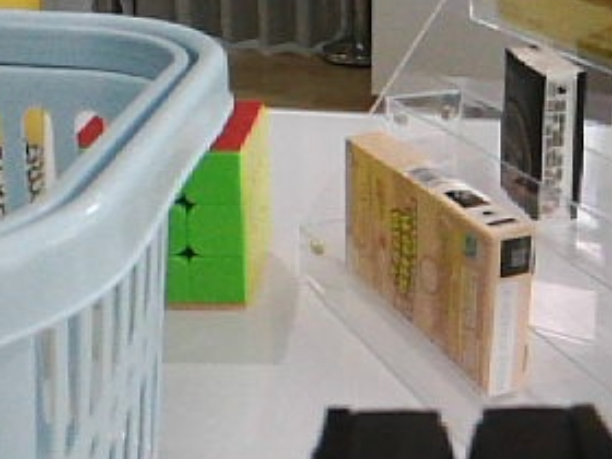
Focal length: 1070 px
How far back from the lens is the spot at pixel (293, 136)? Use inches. 34.0in.
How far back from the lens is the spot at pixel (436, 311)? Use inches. 20.5in.
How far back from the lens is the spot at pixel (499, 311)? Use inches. 18.7in.
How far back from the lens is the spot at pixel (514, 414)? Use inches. 4.4in.
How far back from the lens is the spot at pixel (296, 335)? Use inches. 22.2in.
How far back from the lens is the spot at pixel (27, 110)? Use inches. 16.0in.
